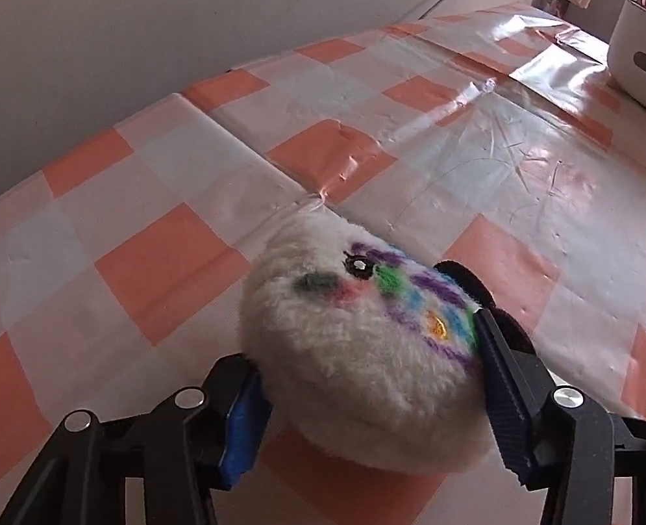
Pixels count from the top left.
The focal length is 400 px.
Input: Where in the image do you see the tablecloth, and how far from the camera (in centimetres)?
Output: column 128, row 264, 16.8 cm
Input: Find the plush toy and give the pixel.
Output: column 368, row 362
